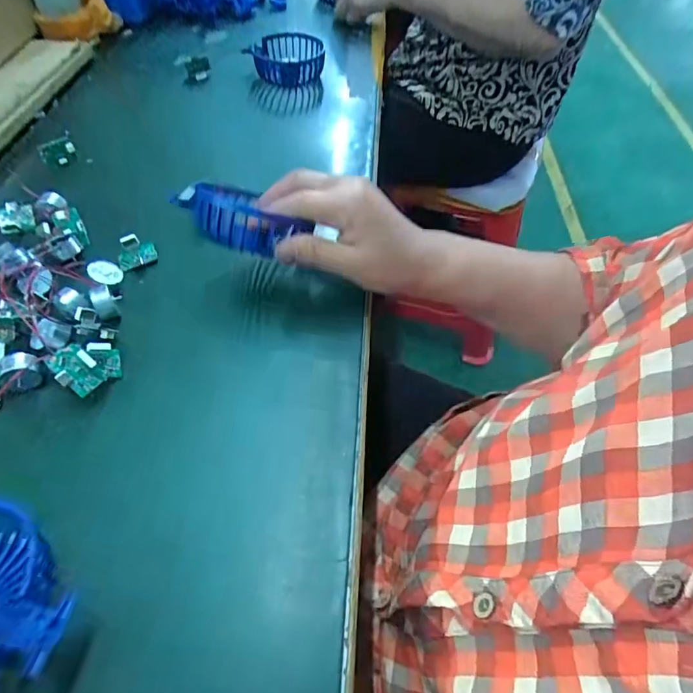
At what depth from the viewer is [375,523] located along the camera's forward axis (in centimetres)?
37.4

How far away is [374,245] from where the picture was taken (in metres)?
0.311

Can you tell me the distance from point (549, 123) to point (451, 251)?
2.089 feet

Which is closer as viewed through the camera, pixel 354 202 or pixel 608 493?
pixel 608 493

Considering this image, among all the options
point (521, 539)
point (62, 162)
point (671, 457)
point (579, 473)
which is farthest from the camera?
point (62, 162)

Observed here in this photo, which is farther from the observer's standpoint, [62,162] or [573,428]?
[62,162]

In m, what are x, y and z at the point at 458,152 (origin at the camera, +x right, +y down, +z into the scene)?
(0.200, -0.346, 0.832)

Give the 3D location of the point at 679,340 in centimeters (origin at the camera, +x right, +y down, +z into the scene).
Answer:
(15.0, -0.3, 21.3)

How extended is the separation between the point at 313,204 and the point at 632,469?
23.2cm

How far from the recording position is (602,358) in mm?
255

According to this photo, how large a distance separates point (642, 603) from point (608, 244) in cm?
29.9

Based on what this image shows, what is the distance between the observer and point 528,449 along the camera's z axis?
0.263 metres

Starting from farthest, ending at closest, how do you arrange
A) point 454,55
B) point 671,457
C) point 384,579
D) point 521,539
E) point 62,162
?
point 454,55 → point 62,162 → point 384,579 → point 521,539 → point 671,457

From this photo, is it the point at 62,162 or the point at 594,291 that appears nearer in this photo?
the point at 594,291

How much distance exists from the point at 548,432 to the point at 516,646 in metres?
0.107

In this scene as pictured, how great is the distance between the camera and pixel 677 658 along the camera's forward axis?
154mm

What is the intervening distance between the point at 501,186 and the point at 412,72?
27.8cm

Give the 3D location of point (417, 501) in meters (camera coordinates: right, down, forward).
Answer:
(0.053, 0.115, 0.347)

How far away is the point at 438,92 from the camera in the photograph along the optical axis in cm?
77.2

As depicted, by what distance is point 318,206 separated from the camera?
30.7 cm

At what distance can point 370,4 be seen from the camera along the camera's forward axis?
645 mm

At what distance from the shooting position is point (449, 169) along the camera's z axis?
2.834 feet

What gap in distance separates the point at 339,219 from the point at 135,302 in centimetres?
17.2
